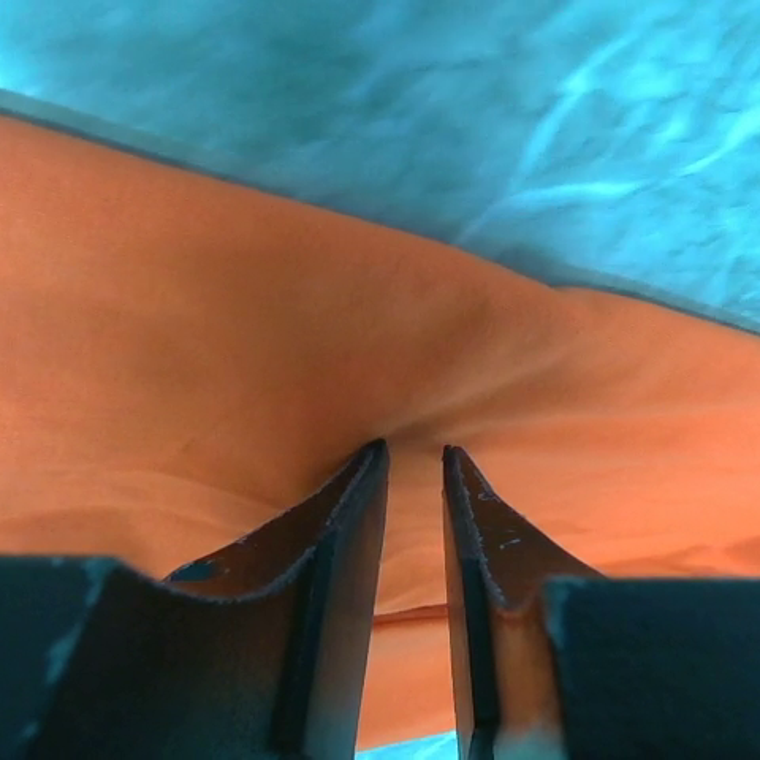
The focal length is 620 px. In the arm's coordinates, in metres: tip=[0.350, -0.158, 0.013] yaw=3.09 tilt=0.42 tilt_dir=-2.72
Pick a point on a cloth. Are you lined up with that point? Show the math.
Cloth: pixel (168, 347)
Spot straight below the gripper: (405, 447)
Gap right in the picture ≈ -0.045 m
Gap up in the picture ≈ 0.042 m
Picture right, in the arm's axes = (cos(yaw), sin(yaw)) = (cos(3.09), sin(3.09)) = (-0.999, 0.052)
Picture up, in the arm's axes = (-sin(yaw), cos(yaw)) = (-0.052, -0.999)
Move = gap right · picture right + gap up · picture up = -0.045 · (-0.999, 0.052) + 0.042 · (-0.052, -0.999) = (0.043, -0.044) m
Goal = tip + move = (0.350, -0.158) + (0.043, -0.044) = (0.393, -0.202) m
Distance to move = √(0.043² + (-0.044)²) = 0.062 m
Lined up (within 0.02 m)? 0.062 ≥ 0.02, so no
